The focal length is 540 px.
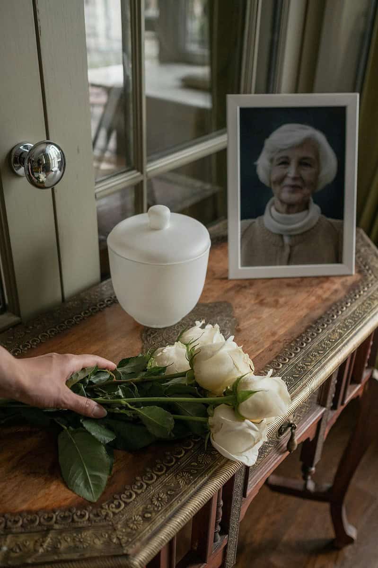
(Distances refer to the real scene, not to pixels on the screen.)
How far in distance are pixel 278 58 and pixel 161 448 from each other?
0.92 m

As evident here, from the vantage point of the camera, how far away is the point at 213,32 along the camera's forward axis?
1176 millimetres

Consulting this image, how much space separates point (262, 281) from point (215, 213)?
0.32 metres

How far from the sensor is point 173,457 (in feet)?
2.25

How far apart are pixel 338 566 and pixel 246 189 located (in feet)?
3.18

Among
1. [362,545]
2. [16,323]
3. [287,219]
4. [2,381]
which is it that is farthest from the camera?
[362,545]

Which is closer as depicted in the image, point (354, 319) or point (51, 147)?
point (51, 147)

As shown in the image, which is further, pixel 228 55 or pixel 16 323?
pixel 228 55

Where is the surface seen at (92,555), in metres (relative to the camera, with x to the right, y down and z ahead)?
(-0.10, 0.28, 0.57)

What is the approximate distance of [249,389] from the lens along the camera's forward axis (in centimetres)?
64

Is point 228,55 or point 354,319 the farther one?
point 228,55

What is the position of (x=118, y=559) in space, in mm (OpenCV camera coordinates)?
(-74, 289, 571)

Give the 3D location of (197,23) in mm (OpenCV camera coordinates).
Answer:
(19, -540, 1129)

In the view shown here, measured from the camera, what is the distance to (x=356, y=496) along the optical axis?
5.01ft

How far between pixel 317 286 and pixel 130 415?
53 cm

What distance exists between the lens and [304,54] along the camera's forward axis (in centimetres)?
126

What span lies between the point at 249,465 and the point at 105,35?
0.74 metres

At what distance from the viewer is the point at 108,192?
1.00 meters

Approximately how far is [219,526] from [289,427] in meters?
0.19

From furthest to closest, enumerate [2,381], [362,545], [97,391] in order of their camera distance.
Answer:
[362,545], [97,391], [2,381]

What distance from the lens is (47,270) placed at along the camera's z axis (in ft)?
3.03

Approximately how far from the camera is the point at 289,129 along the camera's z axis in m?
1.04

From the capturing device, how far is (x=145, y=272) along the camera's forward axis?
0.84m
